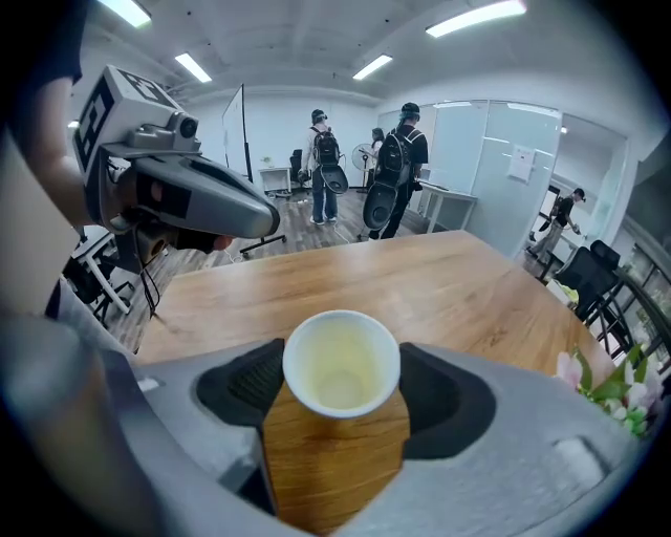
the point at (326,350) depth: 10 centimetres
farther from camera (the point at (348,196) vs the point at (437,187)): the point at (348,196)
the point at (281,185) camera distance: 378 centimetres
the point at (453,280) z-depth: 31 centimetres
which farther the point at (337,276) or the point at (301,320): the point at (337,276)
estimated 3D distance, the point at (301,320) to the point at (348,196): 428 centimetres
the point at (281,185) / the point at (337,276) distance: 433 centimetres
